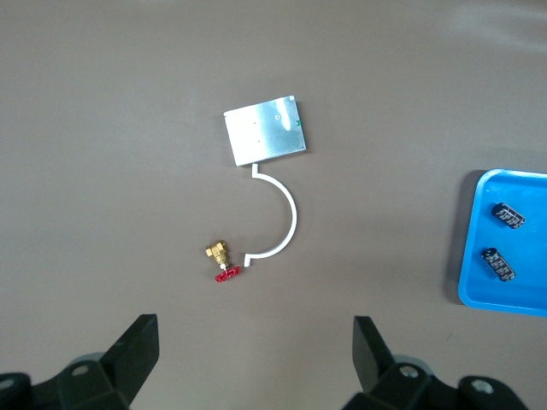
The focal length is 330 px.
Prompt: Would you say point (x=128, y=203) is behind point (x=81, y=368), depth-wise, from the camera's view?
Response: yes

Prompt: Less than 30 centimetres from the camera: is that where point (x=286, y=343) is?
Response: no

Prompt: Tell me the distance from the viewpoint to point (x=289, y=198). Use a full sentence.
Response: Point (x=289, y=198) has a depth from the camera of 62.0 centimetres.

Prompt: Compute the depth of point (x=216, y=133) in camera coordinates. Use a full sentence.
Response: In this image, the depth of point (x=216, y=133) is roughly 63.5 centimetres.

